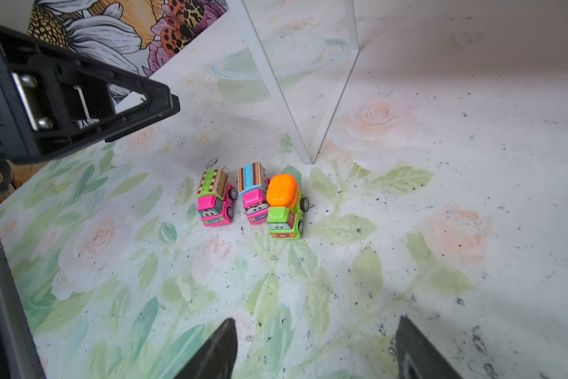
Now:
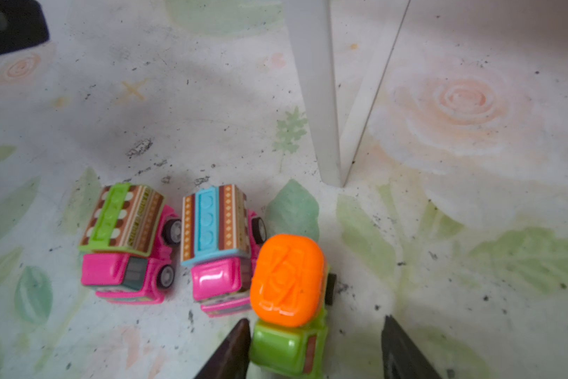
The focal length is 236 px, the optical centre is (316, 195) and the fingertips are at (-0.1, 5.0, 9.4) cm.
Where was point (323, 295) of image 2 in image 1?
[296, 196]
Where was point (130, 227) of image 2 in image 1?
[216, 184]
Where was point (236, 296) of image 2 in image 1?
[262, 206]
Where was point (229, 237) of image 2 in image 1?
[258, 180]
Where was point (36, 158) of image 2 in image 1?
[159, 177]
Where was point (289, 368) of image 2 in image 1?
[281, 220]
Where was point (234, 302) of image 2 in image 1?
[261, 211]
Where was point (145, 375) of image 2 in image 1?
[222, 254]
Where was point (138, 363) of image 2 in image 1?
[219, 250]
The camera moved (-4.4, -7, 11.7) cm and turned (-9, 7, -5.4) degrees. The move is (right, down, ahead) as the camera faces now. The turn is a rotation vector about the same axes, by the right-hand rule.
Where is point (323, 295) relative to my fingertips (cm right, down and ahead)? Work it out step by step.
Match in image 1: (296, 196)
Lens distortion: small
Corrected for the turn = (296, 196) rotated by (9, -7, 5.4) degrees = (268, 155)
Disparity in y = 155 − 295 = -140 px
Pixels from centre = 155 − 195 = -40 px
Depth = (focal length × move down − pixels from centre × move ahead) / disparity = (236 × (-7) − (-40) × 11.7) / (-140) = (-1652 − (-468)) / (-140) = -1184 / (-140) = 8.5 cm
Right of the camera ≈ 0.3 cm
Down from the camera ≈ 3.3 cm
From the fingertips = (right, down, depth) − fingertips = (0.3, 3.3, 8.5) − (-0.1, 5.0, 9.4) = (0.4, -1.7, -0.9) cm
Between the fingers? no
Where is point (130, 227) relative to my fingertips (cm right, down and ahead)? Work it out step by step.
Match in image 1: (216, 184)
Lens distortion: small
Corrected for the turn = (216, 184) rotated by (9, -7, 5.4) degrees = (180, 133)
Disparity in y = 133 − 227 = -94 px
Pixels from centre = 133 − 195 = -62 px
Depth = (focal length × move down − pixels from centre × move ahead) / disparity = (236 × (-7) − (-62) × 11.7) / (-94) = (-1652 − (-725.4)) / (-94) = -926.6 / (-94) = 9.9 cm
Right of the camera = (x − centre x) × depth / focal length = (130 − 316) × 9.9 / 236 = -7.8 cm
Down from the camera = (y − centre y) × depth / focal length = (227 − 195) × 9.9 / 236 = 1.3 cm
From the fingertips = (right, down, depth) − fingertips = (-7.8, 1.3, 9.9) − (-0.1, 5.0, 9.4) = (-7.7, -3.7, 0.5) cm
Between the fingers? no
